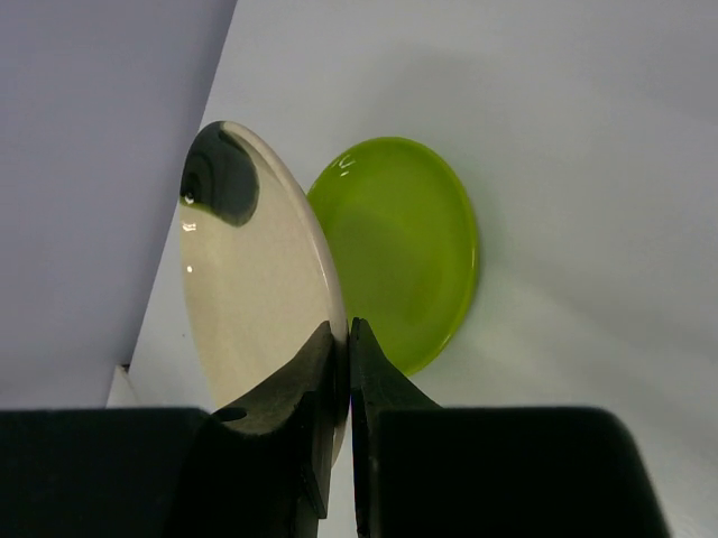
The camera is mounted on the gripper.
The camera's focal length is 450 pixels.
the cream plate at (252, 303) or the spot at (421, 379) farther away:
the spot at (421, 379)
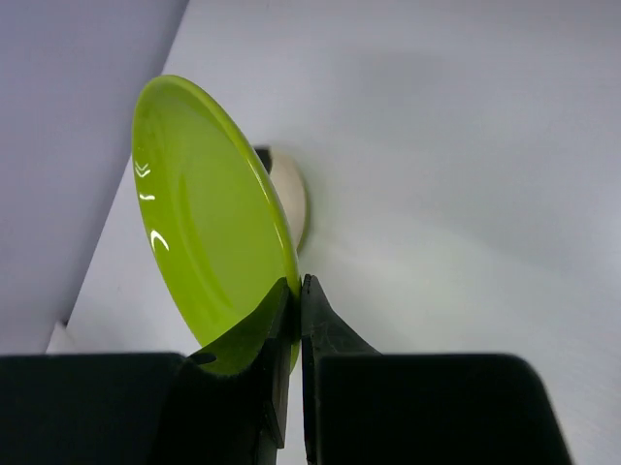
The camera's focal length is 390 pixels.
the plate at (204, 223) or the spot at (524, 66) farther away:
the spot at (524, 66)
